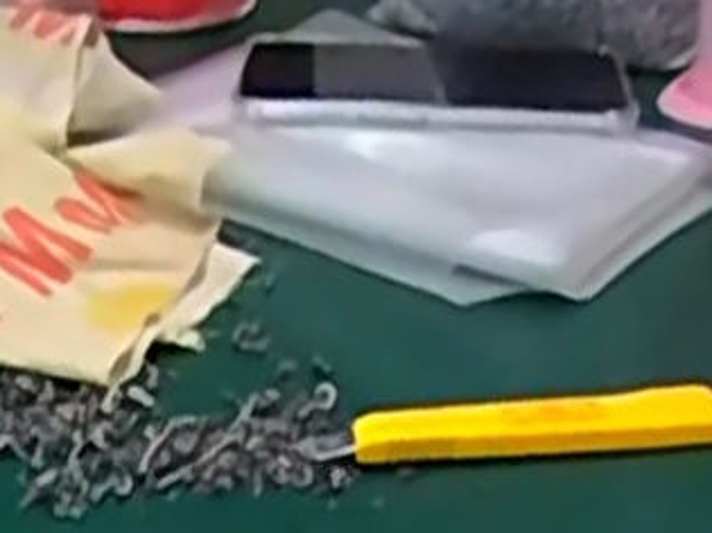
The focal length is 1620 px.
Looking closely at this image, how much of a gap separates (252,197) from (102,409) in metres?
0.160

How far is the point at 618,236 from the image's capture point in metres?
0.610

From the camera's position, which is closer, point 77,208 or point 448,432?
point 448,432

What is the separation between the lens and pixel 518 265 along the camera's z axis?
0.586 metres

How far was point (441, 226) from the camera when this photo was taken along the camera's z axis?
62.5 centimetres

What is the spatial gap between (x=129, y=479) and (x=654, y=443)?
0.162 m

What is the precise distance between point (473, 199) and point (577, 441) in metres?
0.141

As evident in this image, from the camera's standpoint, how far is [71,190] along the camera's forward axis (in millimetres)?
628

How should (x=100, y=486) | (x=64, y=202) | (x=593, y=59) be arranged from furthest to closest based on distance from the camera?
(x=593, y=59)
(x=64, y=202)
(x=100, y=486)

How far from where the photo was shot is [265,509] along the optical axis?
0.481 m

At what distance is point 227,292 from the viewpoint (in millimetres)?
594

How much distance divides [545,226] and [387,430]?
13.5 centimetres

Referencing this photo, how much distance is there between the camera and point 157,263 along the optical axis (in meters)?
0.595

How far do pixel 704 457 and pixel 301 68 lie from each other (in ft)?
1.096

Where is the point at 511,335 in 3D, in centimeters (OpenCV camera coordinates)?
(5.5, 2.4, 56.6)

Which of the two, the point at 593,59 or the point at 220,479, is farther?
the point at 593,59

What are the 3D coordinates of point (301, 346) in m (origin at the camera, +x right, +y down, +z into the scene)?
(-0.019, 0.028, 0.555)

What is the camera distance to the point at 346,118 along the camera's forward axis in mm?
689

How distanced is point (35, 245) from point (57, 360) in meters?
0.057

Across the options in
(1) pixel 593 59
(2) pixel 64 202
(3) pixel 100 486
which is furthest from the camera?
(1) pixel 593 59

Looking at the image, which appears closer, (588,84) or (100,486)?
(100,486)

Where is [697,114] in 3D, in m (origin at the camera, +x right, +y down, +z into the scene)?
(0.158, -0.071, 0.755)

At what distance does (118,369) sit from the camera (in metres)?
0.540
